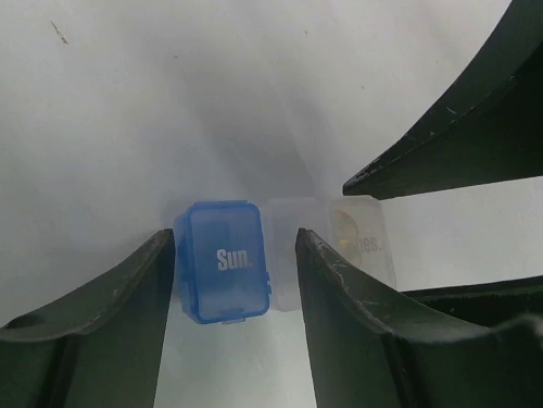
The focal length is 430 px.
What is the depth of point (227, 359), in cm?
15.6
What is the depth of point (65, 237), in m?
0.143
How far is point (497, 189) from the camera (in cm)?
24.7
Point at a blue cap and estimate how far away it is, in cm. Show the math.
Position in the image: (219, 243)
Endpoints: (215, 203), (228, 321)
Span in the image = sqrt((228 - 215)**2 + (321 - 203)**2) = 119 px
True span ~ 4.0 cm
Distance from the camera = focal length * true span / span in the image = 430 * 4.0 / 119 = 14.5 cm
